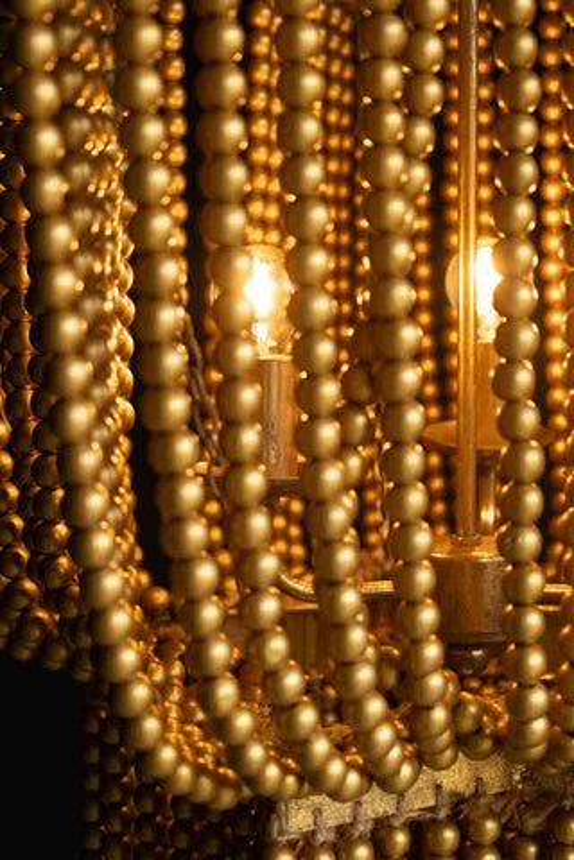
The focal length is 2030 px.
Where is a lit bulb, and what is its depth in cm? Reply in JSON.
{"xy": [269, 301], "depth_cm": 96.4}
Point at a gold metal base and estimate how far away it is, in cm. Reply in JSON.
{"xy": [469, 592], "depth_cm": 87.2}
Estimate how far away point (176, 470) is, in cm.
77.2
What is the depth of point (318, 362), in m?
0.786
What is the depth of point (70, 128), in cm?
79.4
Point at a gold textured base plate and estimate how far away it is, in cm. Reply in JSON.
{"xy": [411, 799], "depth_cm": 85.1}
